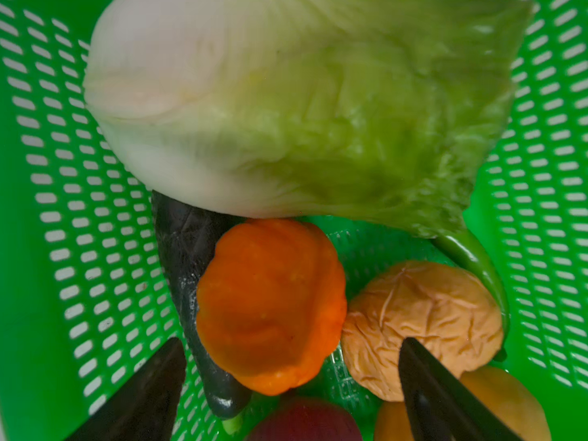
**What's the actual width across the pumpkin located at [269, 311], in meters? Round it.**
0.08 meters

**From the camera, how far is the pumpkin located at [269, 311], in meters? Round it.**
0.12 meters

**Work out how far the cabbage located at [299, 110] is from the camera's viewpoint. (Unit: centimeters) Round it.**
9 centimeters

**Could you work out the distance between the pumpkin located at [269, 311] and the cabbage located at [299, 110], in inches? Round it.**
3 inches

